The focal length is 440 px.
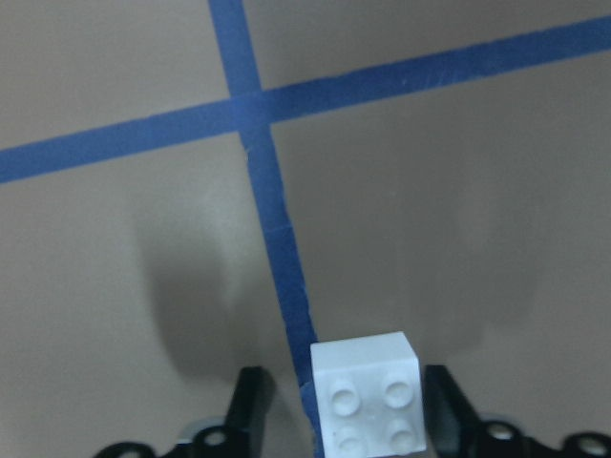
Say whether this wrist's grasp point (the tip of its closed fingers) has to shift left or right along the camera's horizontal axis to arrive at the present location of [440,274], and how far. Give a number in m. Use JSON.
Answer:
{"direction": "right", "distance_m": 0.032}

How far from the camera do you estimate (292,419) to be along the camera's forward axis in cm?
15.8

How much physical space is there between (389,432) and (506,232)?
0.243 feet

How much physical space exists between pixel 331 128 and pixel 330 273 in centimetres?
4.7

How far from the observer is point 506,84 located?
0.136 m

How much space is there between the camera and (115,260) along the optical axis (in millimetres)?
144

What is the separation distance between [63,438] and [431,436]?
0.129 meters

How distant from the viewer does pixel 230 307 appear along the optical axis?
5.85 inches

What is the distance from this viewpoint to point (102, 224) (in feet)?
0.465

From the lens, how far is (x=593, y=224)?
0.477 feet

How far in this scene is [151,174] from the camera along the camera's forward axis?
139 millimetres

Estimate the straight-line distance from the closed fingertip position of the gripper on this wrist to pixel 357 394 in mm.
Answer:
28

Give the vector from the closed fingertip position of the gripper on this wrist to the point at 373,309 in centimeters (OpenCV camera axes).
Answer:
(1.0, -3.1, -1.0)

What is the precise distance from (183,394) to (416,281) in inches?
3.52

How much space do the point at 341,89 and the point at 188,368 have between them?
0.106 m

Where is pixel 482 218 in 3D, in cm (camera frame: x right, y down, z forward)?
(5.7, -0.4, 14.4)

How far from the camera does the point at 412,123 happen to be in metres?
0.137

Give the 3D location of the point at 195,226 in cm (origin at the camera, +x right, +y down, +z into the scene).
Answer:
(-3.6, -0.1, 14.3)

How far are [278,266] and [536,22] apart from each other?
0.357 ft

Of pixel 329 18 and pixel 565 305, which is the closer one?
pixel 329 18

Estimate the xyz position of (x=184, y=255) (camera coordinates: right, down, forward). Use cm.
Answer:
(-4.0, 0.8, 14.4)

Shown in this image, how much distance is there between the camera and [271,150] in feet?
0.453
